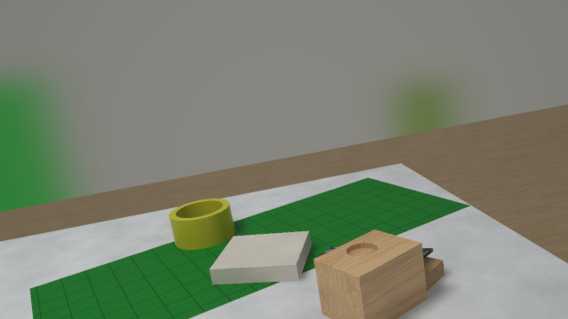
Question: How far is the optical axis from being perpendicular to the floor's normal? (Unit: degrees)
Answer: 14

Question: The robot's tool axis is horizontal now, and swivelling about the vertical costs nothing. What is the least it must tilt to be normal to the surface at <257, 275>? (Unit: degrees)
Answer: 0

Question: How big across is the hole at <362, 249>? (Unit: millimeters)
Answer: 34

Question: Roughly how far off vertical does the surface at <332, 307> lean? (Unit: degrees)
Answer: 0

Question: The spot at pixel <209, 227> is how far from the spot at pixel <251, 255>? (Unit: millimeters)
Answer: 130

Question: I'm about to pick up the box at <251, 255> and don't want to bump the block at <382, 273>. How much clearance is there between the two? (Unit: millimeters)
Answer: 79

